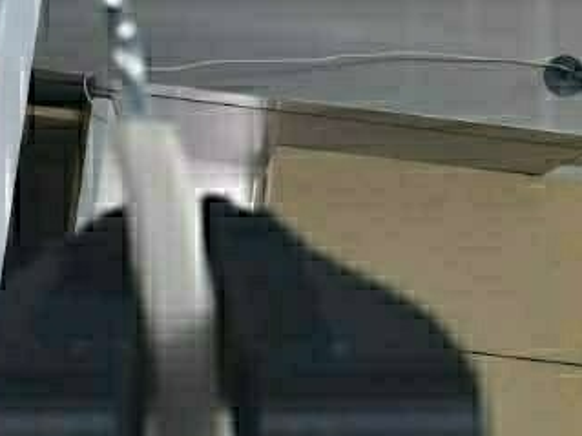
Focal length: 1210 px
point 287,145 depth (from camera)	2.12 metres
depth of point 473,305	2.18 metres
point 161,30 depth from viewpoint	1.84 metres
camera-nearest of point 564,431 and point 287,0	point 287,0
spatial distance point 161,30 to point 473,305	0.76 metres
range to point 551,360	2.19 metres
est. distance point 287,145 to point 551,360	0.61 metres
